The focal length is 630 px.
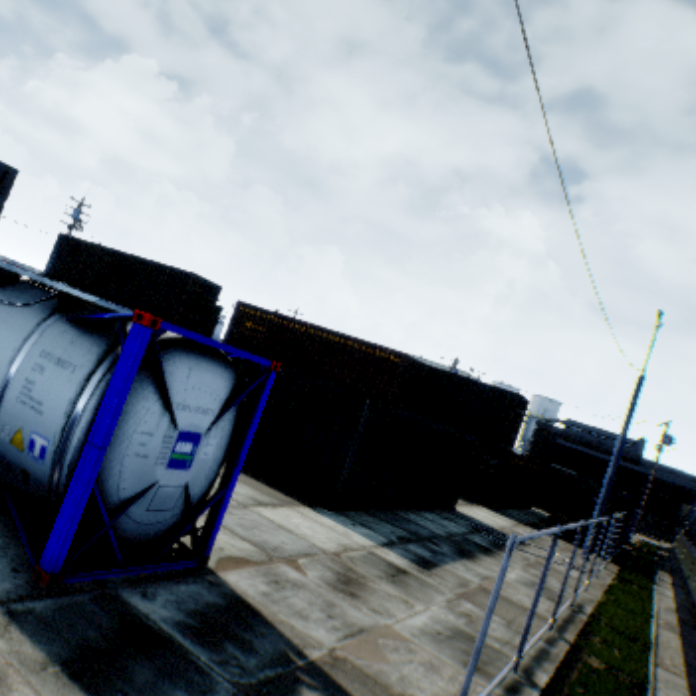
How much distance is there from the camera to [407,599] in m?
11.7

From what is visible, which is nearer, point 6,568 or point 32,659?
point 32,659

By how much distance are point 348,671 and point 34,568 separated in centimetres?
373

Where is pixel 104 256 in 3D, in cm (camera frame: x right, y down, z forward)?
(-1497, -559, 3638)

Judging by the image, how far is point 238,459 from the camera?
904cm

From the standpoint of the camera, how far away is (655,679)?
11.2m

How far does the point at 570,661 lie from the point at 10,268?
11.8 meters

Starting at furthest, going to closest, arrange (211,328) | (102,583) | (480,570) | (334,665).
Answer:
(211,328) > (480,570) > (334,665) > (102,583)

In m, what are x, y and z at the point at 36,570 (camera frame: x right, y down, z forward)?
(-3.32, 2.33, 6.48)

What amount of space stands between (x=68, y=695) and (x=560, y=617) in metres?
12.7

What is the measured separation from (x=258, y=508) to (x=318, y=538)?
1.40 m

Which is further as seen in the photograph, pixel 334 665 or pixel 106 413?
pixel 334 665

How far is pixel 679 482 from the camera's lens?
6818 cm

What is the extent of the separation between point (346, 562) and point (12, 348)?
7512 millimetres

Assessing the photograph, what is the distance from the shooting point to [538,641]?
12.6m

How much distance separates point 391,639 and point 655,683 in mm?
4378

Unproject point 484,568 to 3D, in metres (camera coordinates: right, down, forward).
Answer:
(3.24, 5.46, 17.47)

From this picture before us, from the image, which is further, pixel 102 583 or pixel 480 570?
pixel 480 570

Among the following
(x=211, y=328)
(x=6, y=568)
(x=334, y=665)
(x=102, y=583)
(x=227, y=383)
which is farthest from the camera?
(x=211, y=328)

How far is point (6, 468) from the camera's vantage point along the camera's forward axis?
722 centimetres

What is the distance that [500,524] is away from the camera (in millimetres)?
28578

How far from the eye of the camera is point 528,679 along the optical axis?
33.7 feet

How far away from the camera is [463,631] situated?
36.8ft
